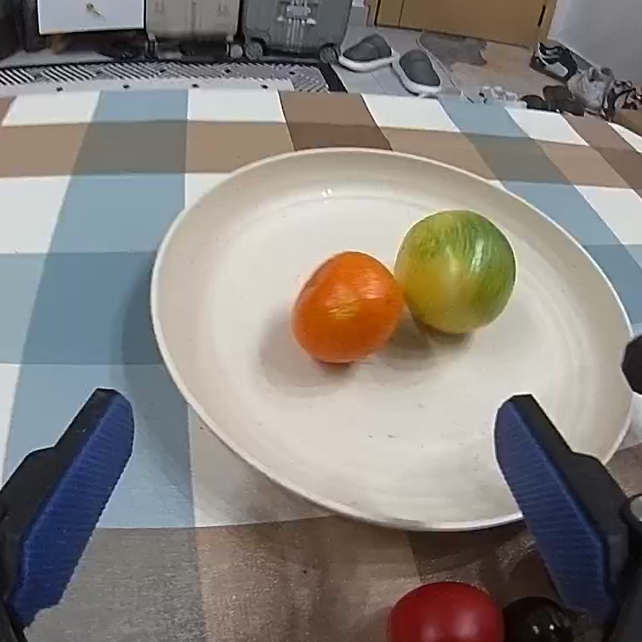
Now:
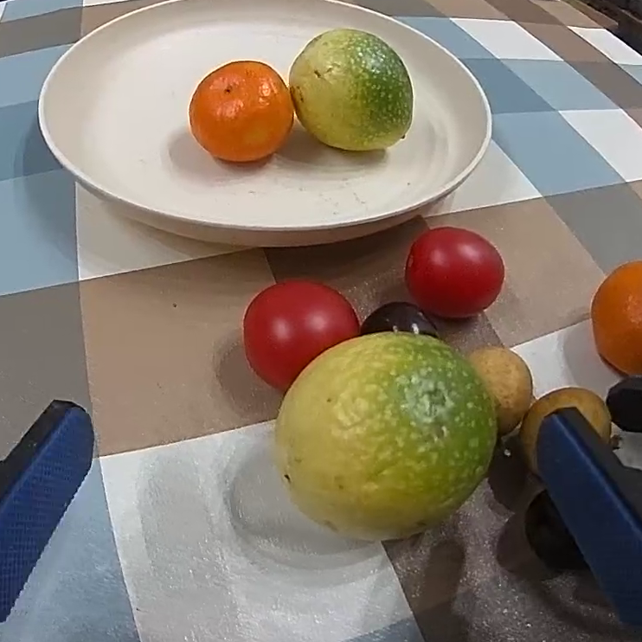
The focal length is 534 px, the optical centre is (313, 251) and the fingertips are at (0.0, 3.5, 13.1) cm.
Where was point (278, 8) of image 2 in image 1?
[394, 171]
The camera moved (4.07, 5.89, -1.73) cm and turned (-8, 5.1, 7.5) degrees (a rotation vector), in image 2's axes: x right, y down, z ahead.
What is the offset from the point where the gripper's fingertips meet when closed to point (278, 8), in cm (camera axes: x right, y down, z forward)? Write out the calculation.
Match in image 1: (394, 171)
Lens distortion: too large to triangulate
Depth ≈ 28.8 cm
Right of the camera ≈ -2.0 cm
Down from the camera ≈ -14.2 cm
From the fingertips = (right, down, depth) - fingertips = (-2.0, -14.2, 28.8) - (0.0, 3.5, 13.1) = (-2.0, -17.7, 15.7) cm
Is that point where the fingertips would close? no
